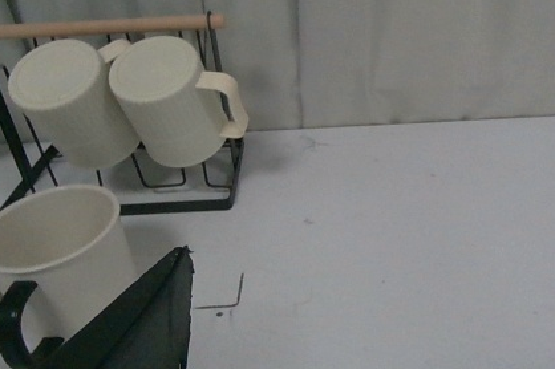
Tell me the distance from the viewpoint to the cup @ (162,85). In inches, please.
16.6
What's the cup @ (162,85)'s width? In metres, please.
0.082
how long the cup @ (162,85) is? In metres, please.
0.116
